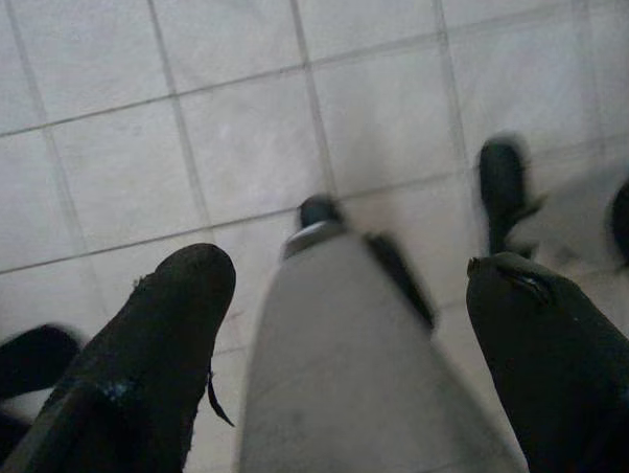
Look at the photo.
- How much distance separates the camera from pixel x=583, y=63?
a) 63 inches b) 39 inches c) 24 inches
- c
- Could you tell me how far apart pixel x=583, y=63 and pixel x=162, y=248 really are?
a) 27 inches b) 55 inches
- a
- What depth does the camera see pixel x=148, y=166 at?
a) 25 inches b) 13 inches c) 49 inches
- a
- What depth would a depth sensor at the camera report for pixel x=162, y=248?
a) 26 inches b) 14 inches c) 4 inches d) 8 inches
- a
- Under 50 inches from the camera, pixel x=403, y=112?
a) Yes b) No
- a
- Guess how far pixel x=564, y=147 is from the lens.
a) 24 inches b) 17 inches
- a
- What's the distance to pixel x=580, y=40 from the camera position?
a) 45 inches b) 23 inches
- b
- Estimate depth: pixel x=108, y=74.
a) 37 inches b) 24 inches
- b
